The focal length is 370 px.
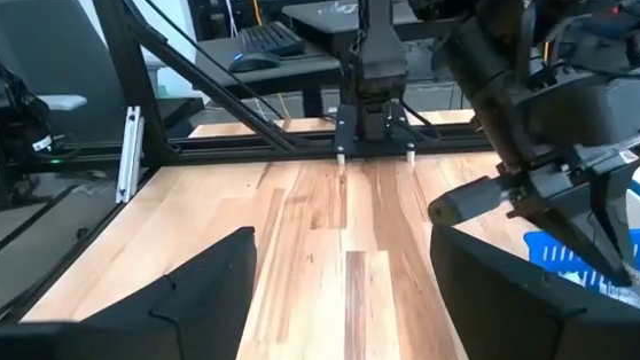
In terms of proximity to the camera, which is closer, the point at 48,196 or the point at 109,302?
the point at 109,302

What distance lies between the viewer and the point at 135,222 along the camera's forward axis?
485 millimetres

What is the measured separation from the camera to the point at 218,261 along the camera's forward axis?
0.08 meters

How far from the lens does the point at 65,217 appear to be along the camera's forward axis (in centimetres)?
203.0

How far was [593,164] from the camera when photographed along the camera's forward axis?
23.4cm

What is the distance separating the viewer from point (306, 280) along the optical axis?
1.224 ft

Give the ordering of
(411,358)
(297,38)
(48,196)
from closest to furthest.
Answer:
1. (411,358)
2. (297,38)
3. (48,196)

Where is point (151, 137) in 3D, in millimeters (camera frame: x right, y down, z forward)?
(-271, -70, 595)

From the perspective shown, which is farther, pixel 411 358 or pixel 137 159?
pixel 137 159

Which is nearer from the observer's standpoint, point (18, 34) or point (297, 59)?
point (297, 59)

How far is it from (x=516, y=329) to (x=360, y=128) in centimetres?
52.9

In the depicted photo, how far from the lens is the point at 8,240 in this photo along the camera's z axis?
187.1 cm

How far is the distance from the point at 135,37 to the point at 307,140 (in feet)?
0.97

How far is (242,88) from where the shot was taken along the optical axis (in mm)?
780

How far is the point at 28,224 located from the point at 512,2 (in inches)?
97.30

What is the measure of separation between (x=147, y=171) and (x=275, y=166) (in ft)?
0.71

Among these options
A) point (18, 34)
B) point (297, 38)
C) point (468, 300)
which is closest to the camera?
point (468, 300)

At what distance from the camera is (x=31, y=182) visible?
239.4cm

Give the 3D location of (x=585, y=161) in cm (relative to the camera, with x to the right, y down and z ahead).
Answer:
(16.6, -1.2, 23.3)

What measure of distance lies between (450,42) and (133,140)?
48.4 cm

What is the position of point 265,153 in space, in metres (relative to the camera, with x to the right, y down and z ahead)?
(-0.089, -0.044, 0.605)

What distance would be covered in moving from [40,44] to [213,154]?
4.365 feet

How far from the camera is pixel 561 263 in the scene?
31.7 centimetres
